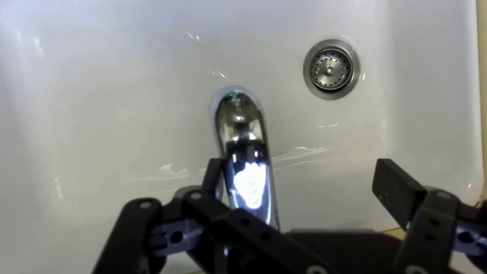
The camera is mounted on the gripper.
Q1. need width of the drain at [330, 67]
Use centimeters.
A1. 10.8

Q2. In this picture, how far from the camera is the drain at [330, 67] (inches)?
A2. 20.5

